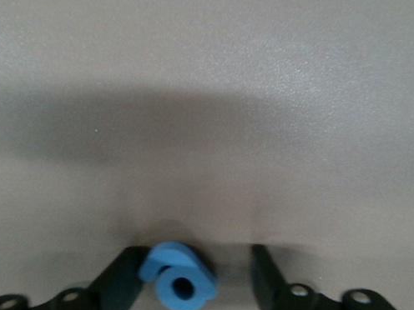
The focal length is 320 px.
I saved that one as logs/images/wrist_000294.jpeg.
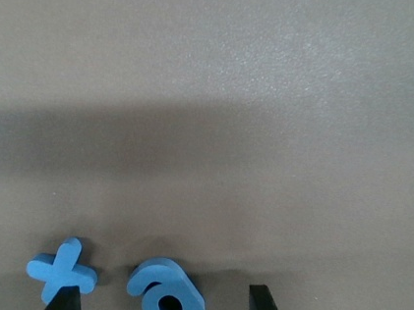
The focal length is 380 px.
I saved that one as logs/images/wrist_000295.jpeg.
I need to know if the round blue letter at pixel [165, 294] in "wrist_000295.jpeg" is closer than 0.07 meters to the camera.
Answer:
no
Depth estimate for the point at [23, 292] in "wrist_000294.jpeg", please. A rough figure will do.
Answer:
around 0.16 meters
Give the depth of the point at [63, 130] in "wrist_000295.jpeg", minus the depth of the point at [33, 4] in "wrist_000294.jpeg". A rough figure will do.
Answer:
0.02 meters
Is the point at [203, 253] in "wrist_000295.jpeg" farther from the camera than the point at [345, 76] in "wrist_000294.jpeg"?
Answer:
yes
